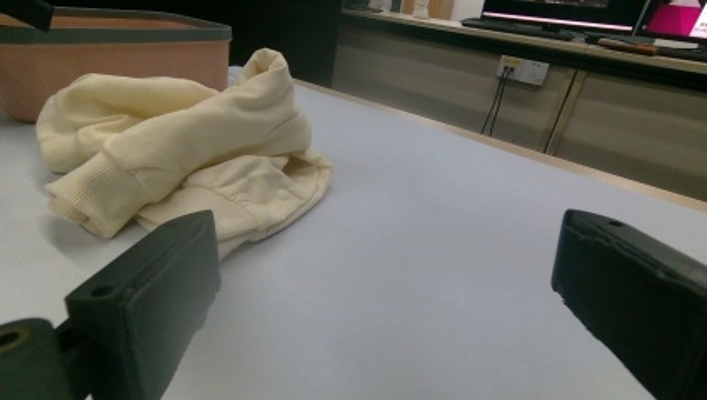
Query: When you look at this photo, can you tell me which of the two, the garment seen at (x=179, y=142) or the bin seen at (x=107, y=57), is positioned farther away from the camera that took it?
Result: The bin is the farther one.
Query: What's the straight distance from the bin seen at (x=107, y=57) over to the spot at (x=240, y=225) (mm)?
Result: Roughly 292 millimeters in a straight line.
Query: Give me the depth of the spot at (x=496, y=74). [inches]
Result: Maybe 54.6 inches.
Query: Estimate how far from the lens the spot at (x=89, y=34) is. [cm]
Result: Somewhere near 35.2 centimeters.
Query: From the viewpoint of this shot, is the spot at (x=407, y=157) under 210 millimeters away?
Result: No
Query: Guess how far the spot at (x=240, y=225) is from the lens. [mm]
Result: Around 219 millimeters.
